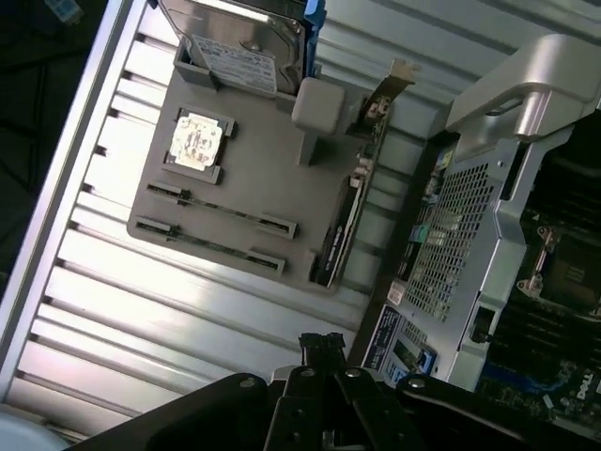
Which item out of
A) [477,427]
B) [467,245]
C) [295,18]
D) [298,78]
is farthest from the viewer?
[298,78]

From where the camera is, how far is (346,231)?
0.291 meters

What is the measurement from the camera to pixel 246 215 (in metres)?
0.355

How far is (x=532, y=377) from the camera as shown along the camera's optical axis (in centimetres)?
35.9

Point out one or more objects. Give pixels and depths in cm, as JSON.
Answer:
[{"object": "bare slatted desk", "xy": [187, 319], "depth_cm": 36.9}, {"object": "tray", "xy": [254, 160], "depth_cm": 36.0}, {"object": "case", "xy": [488, 187], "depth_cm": 23.7}]

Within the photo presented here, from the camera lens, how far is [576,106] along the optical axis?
208 millimetres

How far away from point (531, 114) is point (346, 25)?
0.747 feet

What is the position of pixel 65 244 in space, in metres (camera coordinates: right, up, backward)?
(-0.234, -0.015, -0.367)

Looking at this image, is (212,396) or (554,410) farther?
(554,410)

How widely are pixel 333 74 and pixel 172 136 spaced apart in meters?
0.171

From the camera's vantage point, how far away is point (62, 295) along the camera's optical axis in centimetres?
36.8

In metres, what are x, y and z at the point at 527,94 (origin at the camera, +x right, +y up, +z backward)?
(0.136, 0.081, -0.218)

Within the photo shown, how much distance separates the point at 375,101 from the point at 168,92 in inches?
7.89

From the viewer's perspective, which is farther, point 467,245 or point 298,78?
point 298,78

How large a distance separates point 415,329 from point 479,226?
3.61 inches

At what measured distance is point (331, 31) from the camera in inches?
14.59

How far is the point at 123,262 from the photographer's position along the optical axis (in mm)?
368

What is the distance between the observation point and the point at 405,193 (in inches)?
14.65
